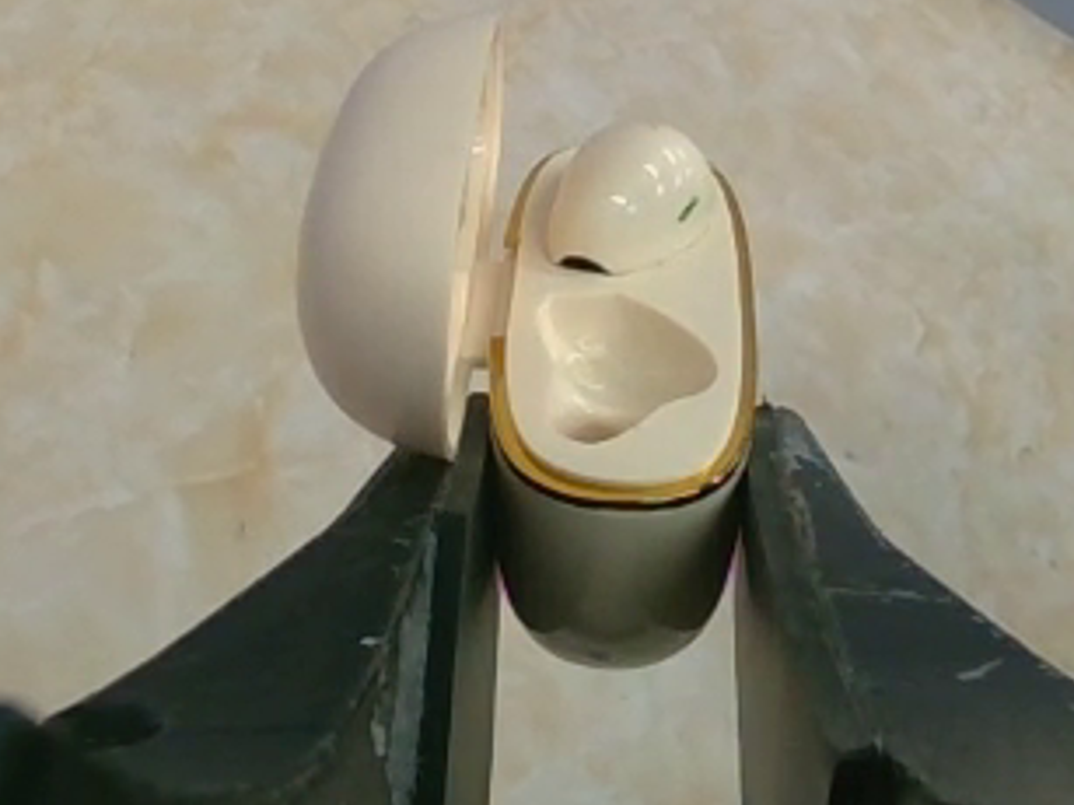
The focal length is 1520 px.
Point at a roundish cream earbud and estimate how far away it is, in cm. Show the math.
Location: (634, 201)
Endpoints: (554, 197), (718, 197)
Apparent size = 718 - 554 = 164 px
Real size ≈ 1.6 cm
Distance = focal length × real size / apparent size = 1520 × 1.6 / 164 = 14.8 cm
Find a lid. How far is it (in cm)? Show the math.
Location: (397, 215)
Endpoints: (378, 436), (414, 32)
Apparent size = √((414 - 378)² + (436 - 32)²) = 406 px
Real size ≈ 3.5 cm
Distance = focal length × real size / apparent size = 1520 × 3.5 / 406 = 13.1 cm
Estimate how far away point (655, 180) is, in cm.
14.2
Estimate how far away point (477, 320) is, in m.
0.13
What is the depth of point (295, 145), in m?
0.55
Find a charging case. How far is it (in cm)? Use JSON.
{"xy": [439, 295], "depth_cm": 11.8}
